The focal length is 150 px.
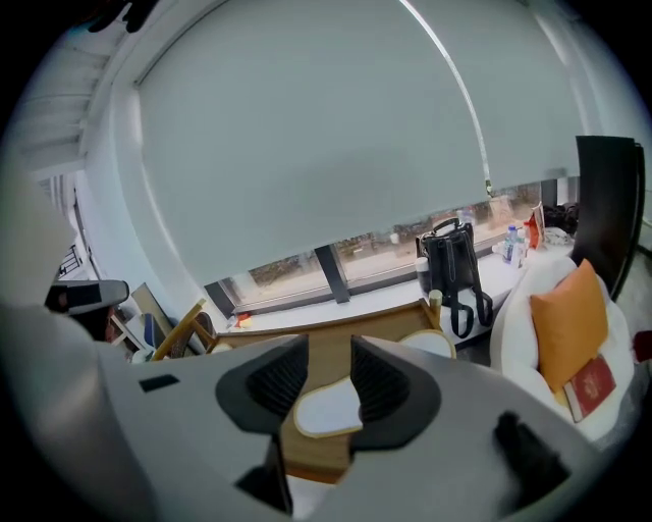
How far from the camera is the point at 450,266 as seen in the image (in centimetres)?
51.8

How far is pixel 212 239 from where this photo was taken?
703 millimetres

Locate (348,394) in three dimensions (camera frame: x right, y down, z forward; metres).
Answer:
(0.032, 0.217, 0.202)

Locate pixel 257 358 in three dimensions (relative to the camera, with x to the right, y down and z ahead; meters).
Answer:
(-0.038, 0.052, 0.069)

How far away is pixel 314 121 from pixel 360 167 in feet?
0.81

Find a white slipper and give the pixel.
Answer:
[325, 410]

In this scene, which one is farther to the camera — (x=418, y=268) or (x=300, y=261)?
(x=300, y=261)

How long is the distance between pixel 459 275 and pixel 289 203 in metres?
0.77

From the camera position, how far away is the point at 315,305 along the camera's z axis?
3.026ft

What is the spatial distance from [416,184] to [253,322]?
123.9 cm

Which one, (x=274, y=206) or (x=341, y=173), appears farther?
(x=274, y=206)

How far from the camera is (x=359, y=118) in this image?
43.6 cm

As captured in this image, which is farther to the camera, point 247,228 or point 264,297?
point 264,297

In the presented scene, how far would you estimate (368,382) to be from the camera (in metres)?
0.08

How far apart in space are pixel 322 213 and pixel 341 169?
18.5 cm

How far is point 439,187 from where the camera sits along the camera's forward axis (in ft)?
1.66

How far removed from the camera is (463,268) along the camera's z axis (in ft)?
1.70

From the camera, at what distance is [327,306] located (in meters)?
0.87
